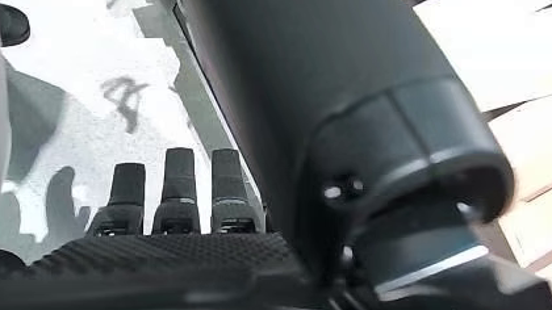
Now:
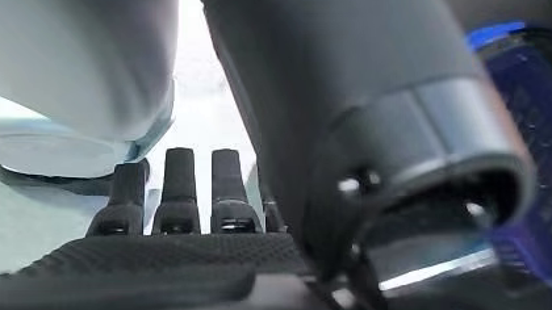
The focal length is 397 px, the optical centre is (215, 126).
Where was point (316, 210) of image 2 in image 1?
on the gripper
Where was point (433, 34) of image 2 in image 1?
moved
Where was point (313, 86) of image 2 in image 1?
on the gripper
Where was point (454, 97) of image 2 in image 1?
moved
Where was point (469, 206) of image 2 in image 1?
on the gripper
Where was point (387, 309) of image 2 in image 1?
on the gripper
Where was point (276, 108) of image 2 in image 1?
on the gripper
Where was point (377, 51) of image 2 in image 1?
moved
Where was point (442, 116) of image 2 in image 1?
moved
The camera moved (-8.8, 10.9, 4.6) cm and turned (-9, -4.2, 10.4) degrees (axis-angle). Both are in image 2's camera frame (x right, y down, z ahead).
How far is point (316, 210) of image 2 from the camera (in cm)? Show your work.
Match in image 1: it moves with the camera, so can't triangulate
Depth by eye ≈ 5.7 cm
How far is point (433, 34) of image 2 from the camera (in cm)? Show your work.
Match in image 1: it moved, so can't triangulate
Depth by eye ≈ 5.6 cm
